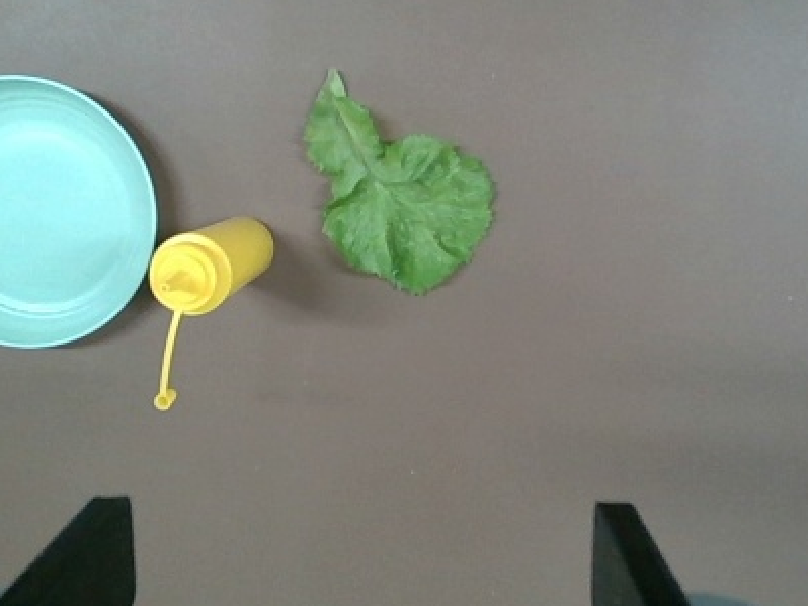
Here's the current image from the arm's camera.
From the camera's view, can you rule out the yellow squeeze bottle seen at 203,266 being to the right of the green lettuce leaf seen at 410,209?
[1] yes
[2] no
[1] yes

Suppose the green lettuce leaf seen at 410,209 got nudged directly away from the yellow squeeze bottle seen at 203,266. Would it move to the left or right in the image?
[1] right
[2] left
[1] right

